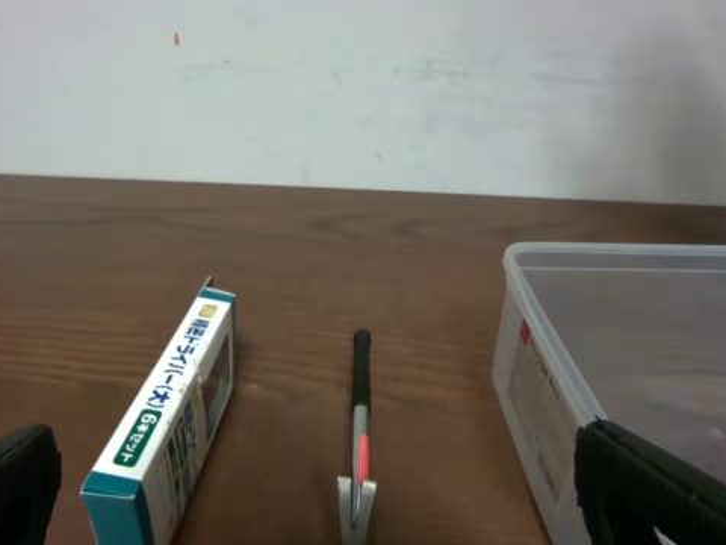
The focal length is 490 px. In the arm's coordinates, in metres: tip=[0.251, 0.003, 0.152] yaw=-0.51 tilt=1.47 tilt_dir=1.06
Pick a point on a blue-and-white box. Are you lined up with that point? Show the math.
Blue-and-white box: at (120, 498)
Spot straight below the gripper: below the image
Error right in the image ≈ -0.036 m
Error up in the image ≈ -0.011 m, after correcting for the viewing angle (in raw pixels, the point is above the landing spot)
Image right, in the arm's axes = (cos(yaw), sin(yaw)) = (cos(-0.51), sin(-0.51)) = (0.873, -0.488)
Image up, in the arm's axes = (-sin(yaw), cos(yaw)) = (0.488, 0.873)
Move = error right * image right + error up * image up = -0.036 * (0.873, -0.488) + (-0.011) * (0.488, 0.873) = (-0.037, 0.008) m
Goal = tip + move = (0.251, 0.003) + (-0.037, 0.008) = (0.214, 0.011) m
Distance to move = sqrt((-0.037)^2 + 0.008^2) = 0.038 m
Lined up (within 0.02 m)? 0.038 >= 0.02, so no
